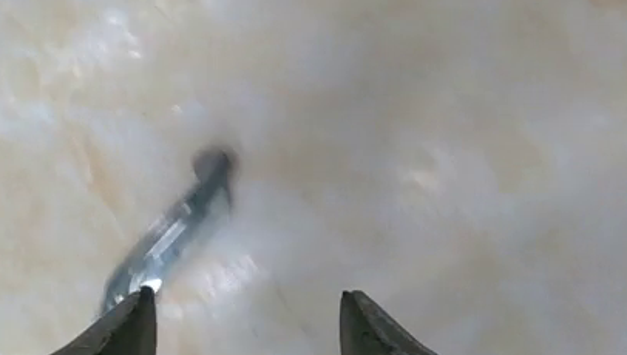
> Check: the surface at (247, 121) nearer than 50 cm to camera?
Yes
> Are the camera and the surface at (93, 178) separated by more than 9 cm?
Yes
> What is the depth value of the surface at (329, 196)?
Around 19.0 cm.
